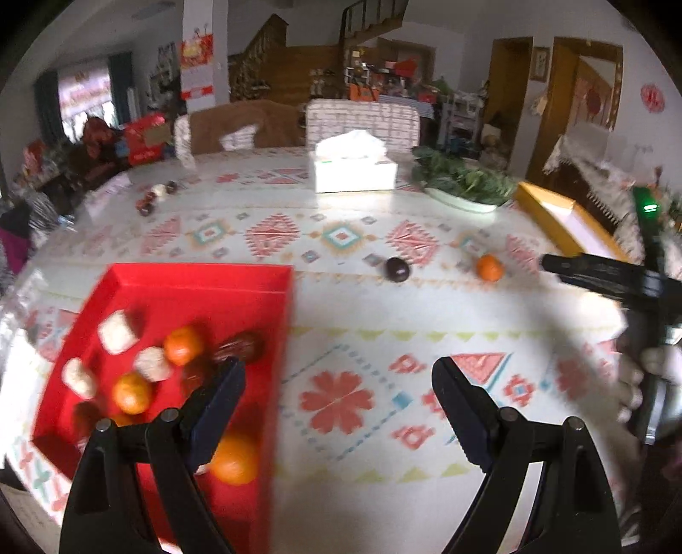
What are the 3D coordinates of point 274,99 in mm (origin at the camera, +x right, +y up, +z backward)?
(-900, 2603, -2855)

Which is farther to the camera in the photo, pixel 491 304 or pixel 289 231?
pixel 289 231

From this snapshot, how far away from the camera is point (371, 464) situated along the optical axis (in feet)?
0.480

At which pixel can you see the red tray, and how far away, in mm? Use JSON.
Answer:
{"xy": [187, 290], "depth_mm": 242}

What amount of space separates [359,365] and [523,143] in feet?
10.612

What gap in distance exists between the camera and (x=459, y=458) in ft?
0.477

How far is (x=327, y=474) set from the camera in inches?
5.53

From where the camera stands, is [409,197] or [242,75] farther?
[242,75]

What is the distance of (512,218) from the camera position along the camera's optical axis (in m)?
0.413

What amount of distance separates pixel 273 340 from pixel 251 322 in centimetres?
2.9

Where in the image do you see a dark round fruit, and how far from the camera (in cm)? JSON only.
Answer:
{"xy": [397, 268], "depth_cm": 25.8}

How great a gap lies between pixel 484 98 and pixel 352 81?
2126 millimetres

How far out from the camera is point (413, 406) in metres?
0.177

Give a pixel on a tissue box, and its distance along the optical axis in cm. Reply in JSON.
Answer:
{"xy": [353, 170], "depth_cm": 39.1}

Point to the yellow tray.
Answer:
(567, 221)

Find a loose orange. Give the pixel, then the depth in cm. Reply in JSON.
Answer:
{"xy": [489, 268], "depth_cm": 26.3}

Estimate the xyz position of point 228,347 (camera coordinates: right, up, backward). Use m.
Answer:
(-0.082, -0.045, -0.179)

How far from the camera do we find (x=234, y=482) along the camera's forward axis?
0.111 m

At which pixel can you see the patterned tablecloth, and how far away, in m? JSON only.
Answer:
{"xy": [341, 341], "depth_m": 0.218}

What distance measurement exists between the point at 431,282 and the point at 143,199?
530 mm

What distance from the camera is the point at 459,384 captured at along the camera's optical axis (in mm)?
84

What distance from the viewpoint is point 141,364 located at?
161mm

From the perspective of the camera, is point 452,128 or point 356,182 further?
point 452,128
